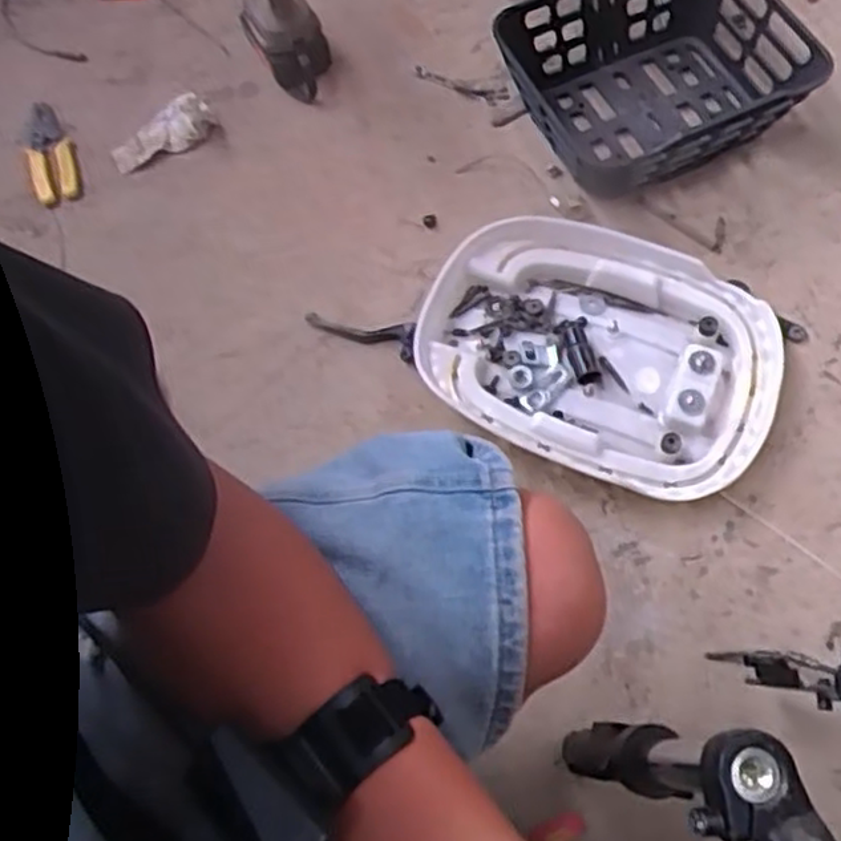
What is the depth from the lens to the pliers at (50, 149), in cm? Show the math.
Opposite edges: (37, 102), (56, 207)
Physical size across the view: about 12.3 cm
Apparent size = sqrt((56 - 37)^2 + (207 - 102)^2) = 107 px
Focal length: about 850 px
Depth = focal length * physical size / apparent size = 850 * 12.3 / 107 = 97.7 cm
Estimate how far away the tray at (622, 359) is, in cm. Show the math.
Opposite edges: (430, 286), (776, 415)
Physical size across the view: about 37.9 cm
Apparent size = sqrt((776 - 430)^2 + (415 - 286)^2) = 369 px
Depth = focal length * physical size / apparent size = 850 * 37.9 / 369 = 87.3 cm
